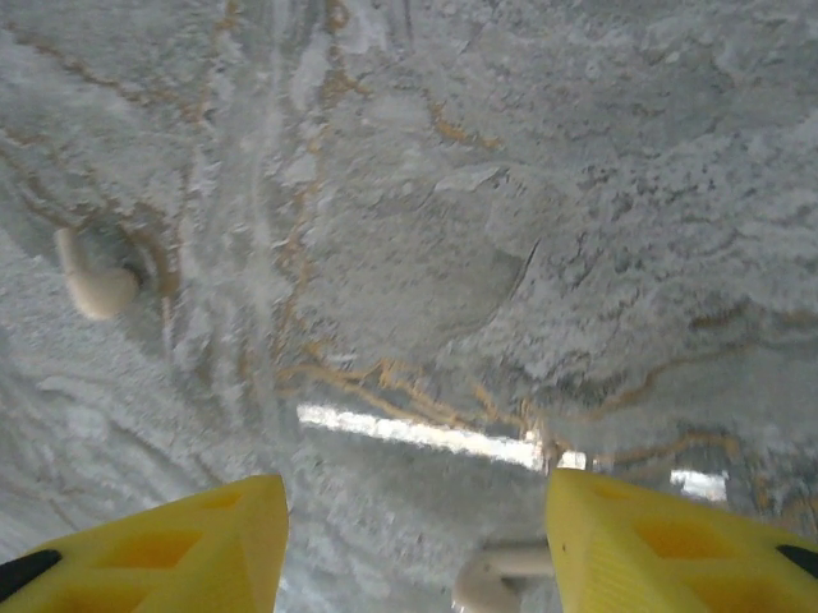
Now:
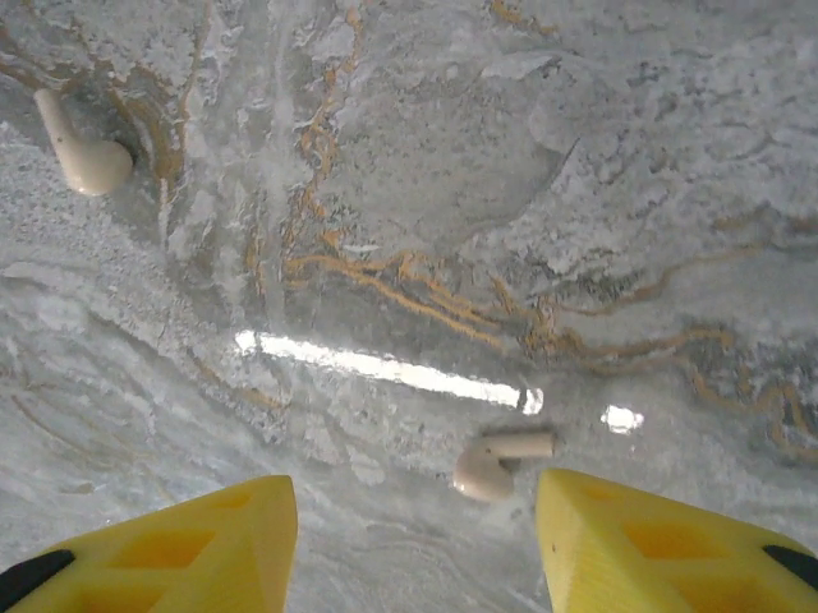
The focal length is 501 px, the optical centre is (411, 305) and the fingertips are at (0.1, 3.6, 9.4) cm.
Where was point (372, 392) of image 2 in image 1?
[368, 501]
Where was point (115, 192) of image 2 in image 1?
[126, 311]
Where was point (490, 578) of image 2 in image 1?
out of view
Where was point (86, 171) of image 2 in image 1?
[93, 298]
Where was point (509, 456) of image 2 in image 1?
[512, 574]
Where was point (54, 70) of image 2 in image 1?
[75, 210]
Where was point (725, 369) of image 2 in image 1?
[736, 479]
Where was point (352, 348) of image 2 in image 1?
[344, 455]
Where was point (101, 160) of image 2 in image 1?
[108, 286]
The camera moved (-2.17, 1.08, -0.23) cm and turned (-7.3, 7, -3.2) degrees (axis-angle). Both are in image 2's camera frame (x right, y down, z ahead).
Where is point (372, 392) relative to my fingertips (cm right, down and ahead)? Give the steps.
Same point in image 1: (368, 501)
Lens distortion: small
Corrected for the turn = (368, 501) rotated by (7.3, -7, 3.2) degrees = (299, 429)
Shift in x = 299 − 372 = -73 px
Pixels from centre = 299 − 411 = -112 px
Depth = (focal length × move right − pixels from centre × move ahead) / shift = (501 × (-2.17) − (-112) × (-0.23)) / (-73) = (-1087.17 − 25.76) / (-73) = -1112.93 / (-73) = 15.2 cm
Right of the camera = (x − centre x) × depth / focal length = (372 − 411) × 15.2 / 501 = -1.2 cm
Down from the camera = (y − centre y) × depth / focal length = (392 − 305) × 15.2 / 501 = 2.6 cm
Offset = (right, down, depth) − fingertips = (-1.2, 2.6, 15.2) − (0.1, 3.6, 9.4) = (-1.3, -1.0, 5.8) cm
Would closing now pinch that exact spot? no
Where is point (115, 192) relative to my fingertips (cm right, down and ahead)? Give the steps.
Same point in image 1: (126, 311)
Lens distortion: small
Corrected for the turn = (126, 311) rotated by (7.3, -7, 3.2) degrees = (37, 225)
Shift in x = 37 − 115 = -78 px
Pixels from centre = 37 − 411 = -374 px
Depth = (focal length × move right − pixels from centre × move ahead) / shift = (501 × (-2.17) − (-374) × (-0.23)) / (-78) = (-1087.17 − 86.02) / (-78) = -1173.19 / (-78) = 15.0 cm
Right of the camera = (x − centre x) × depth / focal length = (115 − 411) × 15.0 / 501 = -8.9 cm
Down from the camera = (y − centre y) × depth / focal length = (192 − 305) × 15.0 / 501 = -3.4 cm
Offset = (right, down, depth) − fingertips = (-8.9, -3.4, 15.0) − (0.1, 3.6, 9.4) = (-9.0, -7.0, 5.6) cm
Would closing now pinch that exact spot? no
